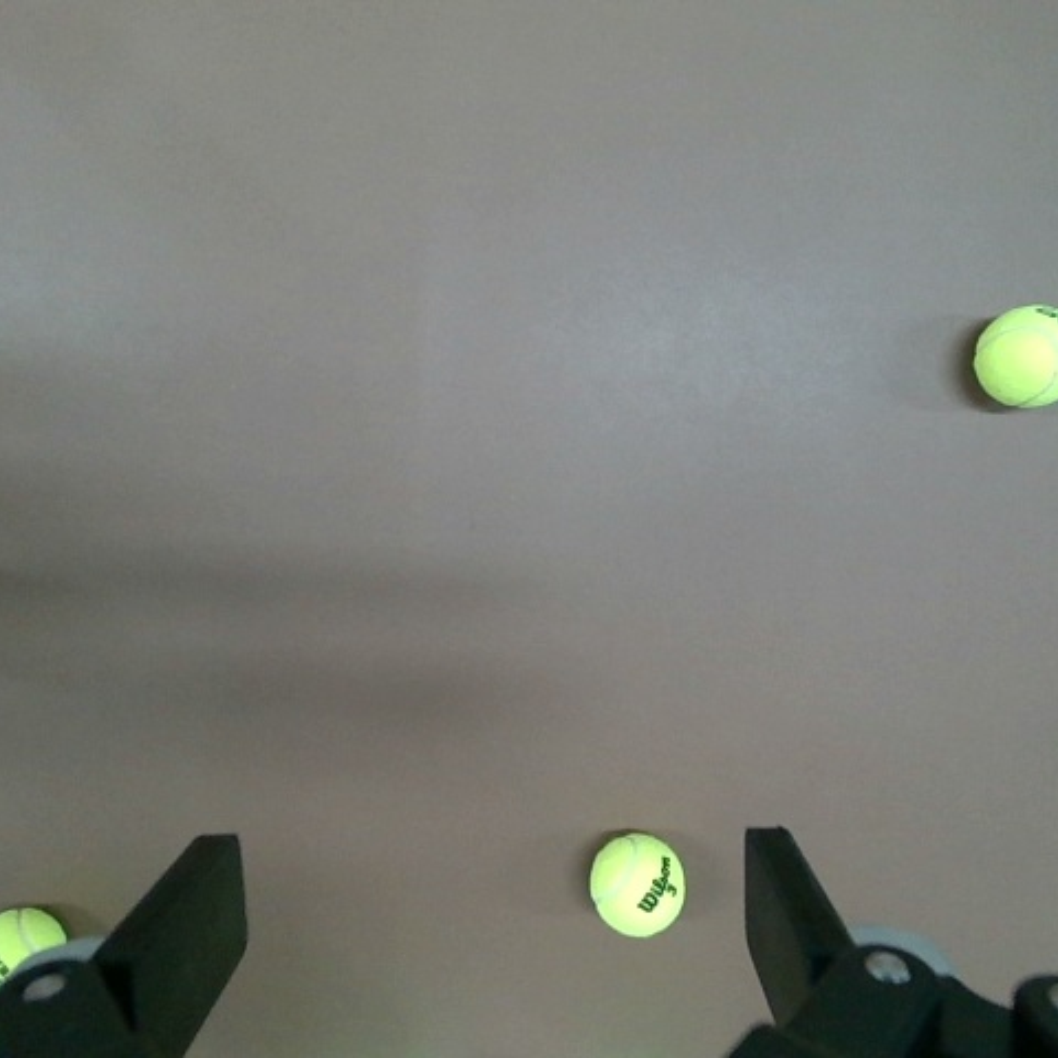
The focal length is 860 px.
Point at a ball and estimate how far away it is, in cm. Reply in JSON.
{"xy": [1034, 351], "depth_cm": 54.5}
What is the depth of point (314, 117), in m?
0.582
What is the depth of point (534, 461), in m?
0.612
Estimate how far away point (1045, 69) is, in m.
0.578
